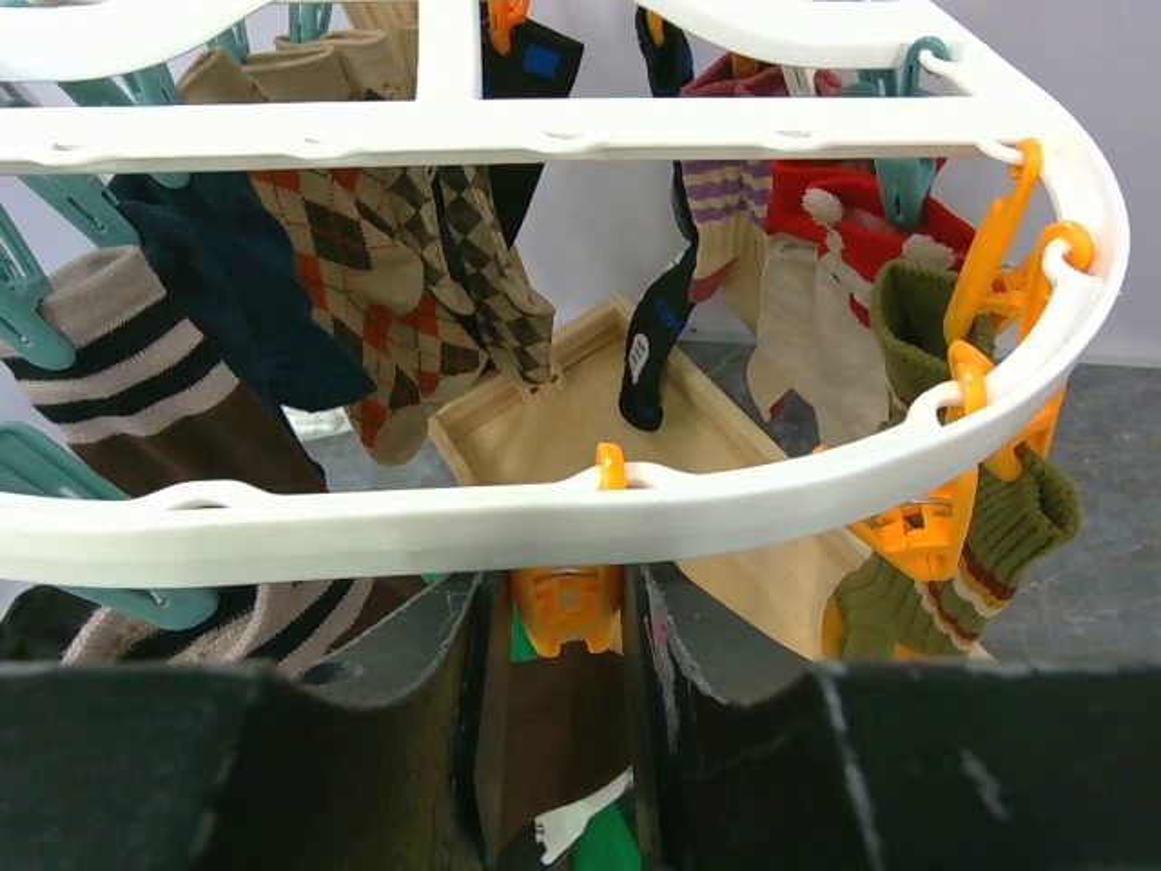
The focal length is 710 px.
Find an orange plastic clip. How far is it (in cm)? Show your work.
Location: (973, 298)
Endpoints: (979, 315), (1037, 141)
Apparent span = √((1037 − 979)² + (315 − 141)²) = 183 px
Physical span ≈ 5.4 cm
Depth = focal length × physical span ÷ apparent span = 710 × 5.4 ÷ 183 = 21.0 cm
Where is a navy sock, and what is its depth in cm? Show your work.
Location: (659, 322)
Endpoints: (632, 423), (676, 264)
Apparent span = √((676 − 632)² + (423 − 264)²) = 165 px
Physical span ≈ 15.3 cm
Depth = focal length × physical span ÷ apparent span = 710 × 15.3 ÷ 165 = 65.8 cm
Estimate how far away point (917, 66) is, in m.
0.241
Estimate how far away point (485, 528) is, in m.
0.104
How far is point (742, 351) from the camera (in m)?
0.709
